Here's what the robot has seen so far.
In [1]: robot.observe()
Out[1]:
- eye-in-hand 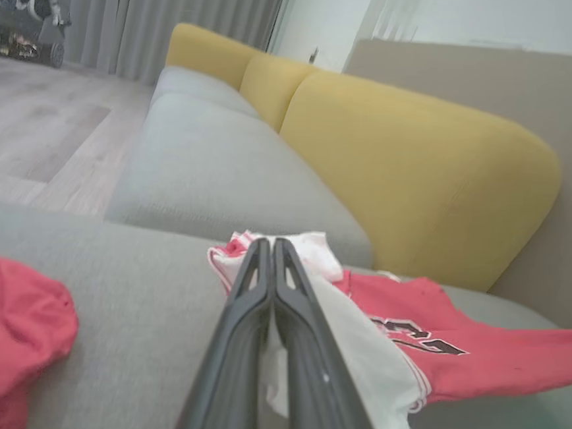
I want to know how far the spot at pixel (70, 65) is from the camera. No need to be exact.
around 2.8 metres
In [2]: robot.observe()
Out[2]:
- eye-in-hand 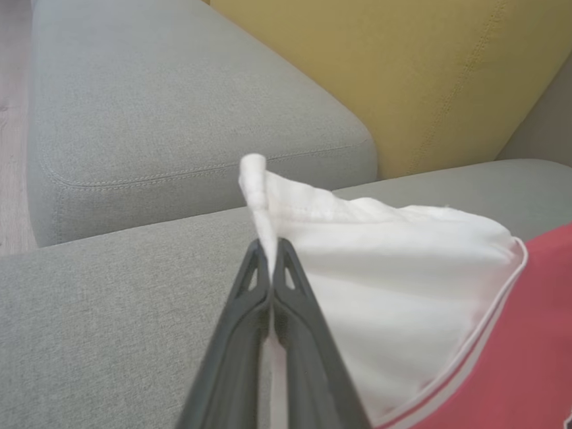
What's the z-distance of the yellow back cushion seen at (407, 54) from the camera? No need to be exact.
around 0.6 metres
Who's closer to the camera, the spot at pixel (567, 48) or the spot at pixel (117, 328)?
the spot at pixel (117, 328)
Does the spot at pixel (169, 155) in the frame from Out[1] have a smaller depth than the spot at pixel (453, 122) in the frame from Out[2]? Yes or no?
no
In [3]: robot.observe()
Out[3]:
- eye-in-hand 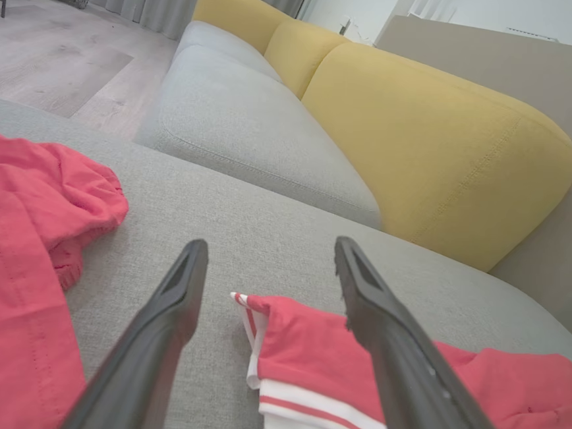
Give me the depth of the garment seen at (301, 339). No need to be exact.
around 0.2 metres
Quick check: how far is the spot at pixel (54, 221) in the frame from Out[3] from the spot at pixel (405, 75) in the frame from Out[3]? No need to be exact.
around 1.0 metres
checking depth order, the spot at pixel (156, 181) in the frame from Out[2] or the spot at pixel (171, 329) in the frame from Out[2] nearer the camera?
the spot at pixel (171, 329) in the frame from Out[2]
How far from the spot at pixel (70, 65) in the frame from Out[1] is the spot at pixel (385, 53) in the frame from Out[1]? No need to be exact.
around 2.8 metres
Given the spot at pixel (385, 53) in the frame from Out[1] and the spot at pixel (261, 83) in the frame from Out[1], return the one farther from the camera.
the spot at pixel (261, 83) in the frame from Out[1]
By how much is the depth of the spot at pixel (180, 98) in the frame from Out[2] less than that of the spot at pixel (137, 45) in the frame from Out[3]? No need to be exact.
1.9 metres
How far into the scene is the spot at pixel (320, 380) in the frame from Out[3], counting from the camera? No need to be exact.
around 0.2 metres
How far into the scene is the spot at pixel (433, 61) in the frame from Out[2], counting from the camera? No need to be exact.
around 0.5 metres
